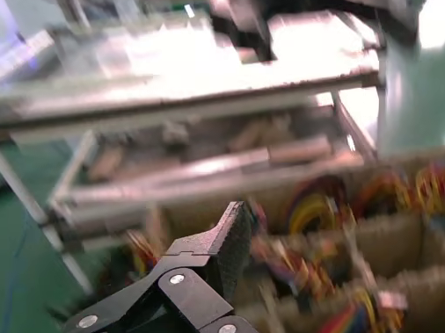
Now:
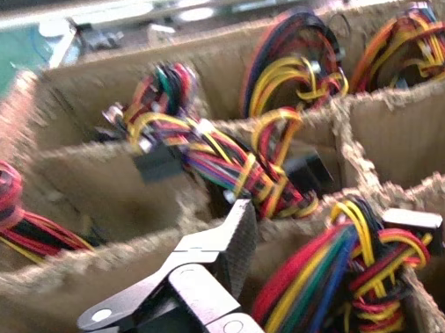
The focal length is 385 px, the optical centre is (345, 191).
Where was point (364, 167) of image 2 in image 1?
[364, 266]
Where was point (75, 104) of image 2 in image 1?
[178, 222]
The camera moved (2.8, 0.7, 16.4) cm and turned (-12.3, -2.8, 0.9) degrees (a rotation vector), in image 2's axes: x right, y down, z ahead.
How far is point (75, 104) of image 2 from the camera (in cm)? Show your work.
Same point in image 1: (178, 222)
Lens distortion: small
Without the rotation = (178, 222) rotated by (12.3, 2.8, -0.9) degrees = (199, 142)
Shift in x = 199 - 75 = 124 px
Pixels from centre = 199 - 345 = -146 px
Depth = (focal length · move right - pixels from centre · move ahead) / shift = (385 · 2.8 - (-146) · 16.4) / 124 = (1078 - (-2394.4)) / 124 = 3472.4 / 124 = 28.0 cm
